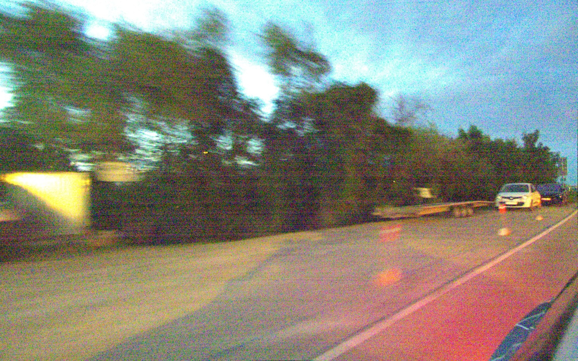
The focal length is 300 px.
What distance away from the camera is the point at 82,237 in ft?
34.1

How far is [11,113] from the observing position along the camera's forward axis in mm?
9408

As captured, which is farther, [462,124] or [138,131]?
[462,124]

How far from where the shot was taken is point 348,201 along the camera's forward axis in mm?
12918

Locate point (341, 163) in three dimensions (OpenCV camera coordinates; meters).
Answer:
(2.41, -0.55, 12.74)

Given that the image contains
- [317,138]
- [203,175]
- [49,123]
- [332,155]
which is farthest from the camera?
[317,138]

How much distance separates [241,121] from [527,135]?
33557mm

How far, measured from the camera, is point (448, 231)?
9246 mm

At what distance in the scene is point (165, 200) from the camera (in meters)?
13.2

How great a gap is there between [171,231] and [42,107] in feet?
17.3

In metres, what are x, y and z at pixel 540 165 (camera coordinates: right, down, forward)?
(25.83, -1.17, 30.28)

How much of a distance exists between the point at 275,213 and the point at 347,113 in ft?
15.7

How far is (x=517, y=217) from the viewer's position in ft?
43.5

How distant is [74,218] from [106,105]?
572 centimetres

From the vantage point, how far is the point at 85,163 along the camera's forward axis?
37.1 ft

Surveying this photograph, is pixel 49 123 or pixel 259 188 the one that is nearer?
pixel 49 123

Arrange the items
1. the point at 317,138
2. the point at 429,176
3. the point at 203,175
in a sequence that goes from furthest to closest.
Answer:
the point at 429,176, the point at 317,138, the point at 203,175

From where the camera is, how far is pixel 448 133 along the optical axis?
19.3 meters

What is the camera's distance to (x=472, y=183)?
2189cm

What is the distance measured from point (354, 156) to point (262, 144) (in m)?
3.85

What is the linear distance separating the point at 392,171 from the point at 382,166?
2.60ft

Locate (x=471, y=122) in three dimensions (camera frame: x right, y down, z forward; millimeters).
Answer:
(15739, -4403, 25230)

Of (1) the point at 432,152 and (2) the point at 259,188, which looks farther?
(1) the point at 432,152
